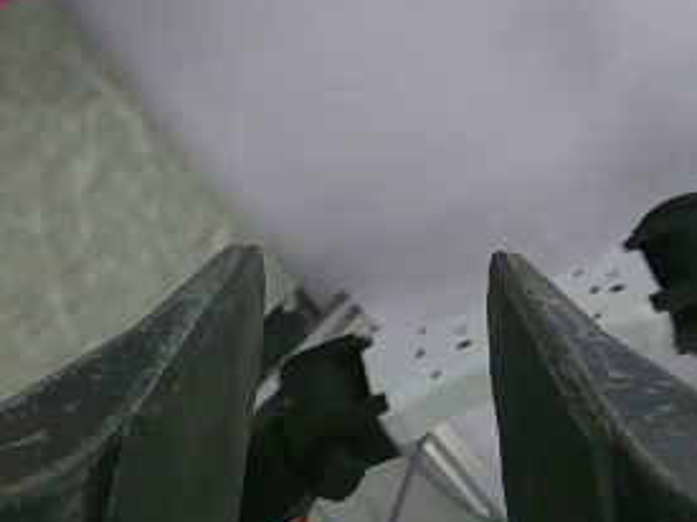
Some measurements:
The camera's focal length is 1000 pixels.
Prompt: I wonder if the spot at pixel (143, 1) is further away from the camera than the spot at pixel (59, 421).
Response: yep

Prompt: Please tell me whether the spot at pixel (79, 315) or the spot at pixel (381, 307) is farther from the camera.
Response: The spot at pixel (381, 307) is deeper.

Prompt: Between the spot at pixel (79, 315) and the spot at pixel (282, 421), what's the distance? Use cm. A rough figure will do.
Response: approx 18 centimeters

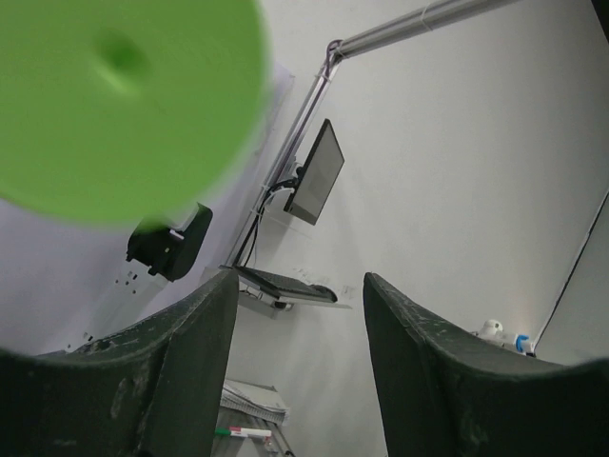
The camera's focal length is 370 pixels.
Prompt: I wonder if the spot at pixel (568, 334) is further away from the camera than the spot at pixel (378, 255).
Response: yep

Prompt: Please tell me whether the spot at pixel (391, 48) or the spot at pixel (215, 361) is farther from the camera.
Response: The spot at pixel (391, 48) is deeper.

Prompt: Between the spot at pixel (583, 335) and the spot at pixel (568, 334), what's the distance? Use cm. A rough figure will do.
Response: approx 7 centimeters

